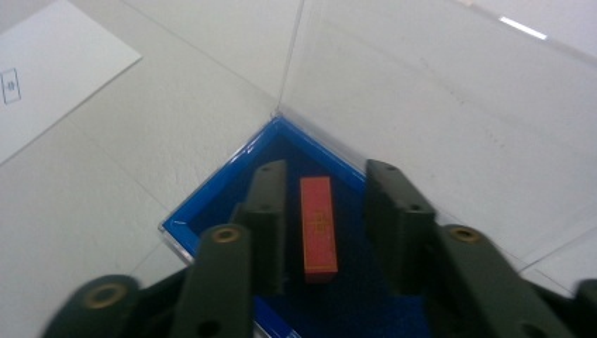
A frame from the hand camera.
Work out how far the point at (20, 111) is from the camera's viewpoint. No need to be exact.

Estimated at 20 cm.

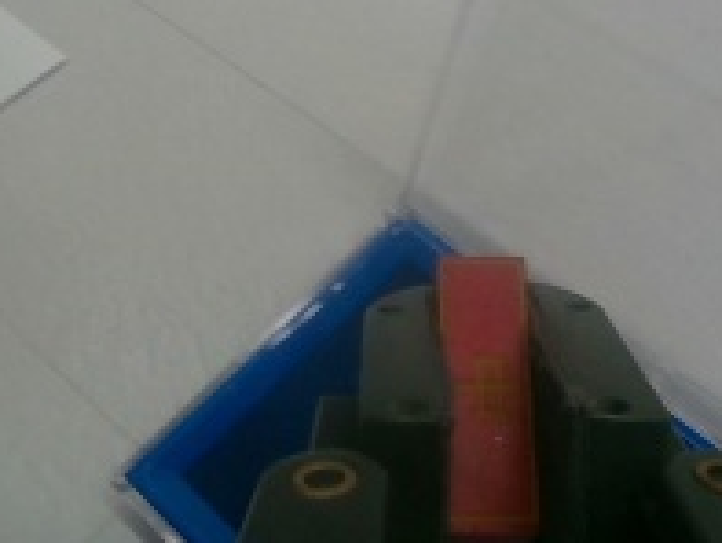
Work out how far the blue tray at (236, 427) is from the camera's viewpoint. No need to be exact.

Estimated at 16 cm.

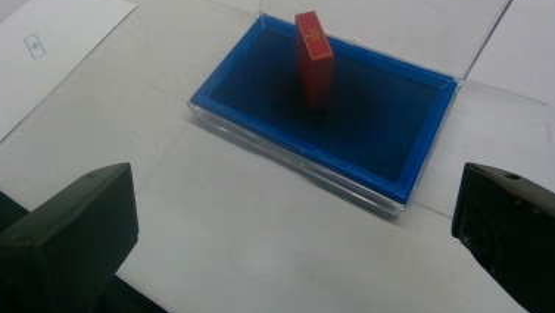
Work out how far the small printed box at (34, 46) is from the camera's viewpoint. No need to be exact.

Estimated at 25 cm.

